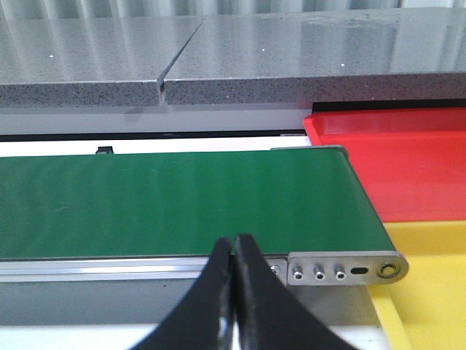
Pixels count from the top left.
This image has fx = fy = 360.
- Sideways and up-down adjustment to point the claw at the yellow tray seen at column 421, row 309, in inches? Roughly is fine.
= right by 6 and down by 5
- Along the gripper's forward direction, how far do the fingertips have left to the yellow tray, in inches? Roughly is fine. Digits only.
= 5
